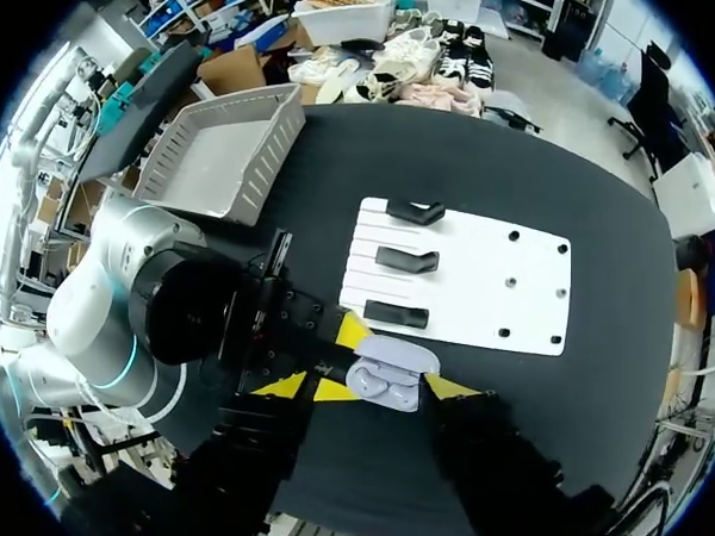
Query: Relative to the camera, is the surface at 358,266 farther off than the surface at 161,276?
Result: Yes
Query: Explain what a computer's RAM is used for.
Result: RAM temporarily holds the data and programs that a computer is currently using.
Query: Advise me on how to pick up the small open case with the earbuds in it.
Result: Grip it gently by its sides.
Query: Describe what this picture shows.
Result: A wide-angle view of a cluttered workspace shows a robot arm at a dark table, with yellow-tipped grippers around a small open case, a white board with black pieces on it, a light basket, and a pile of shoes in the background.
Query: How far back from the lens is the surface at 188,211? Use m. Number only.
Result: 0.301
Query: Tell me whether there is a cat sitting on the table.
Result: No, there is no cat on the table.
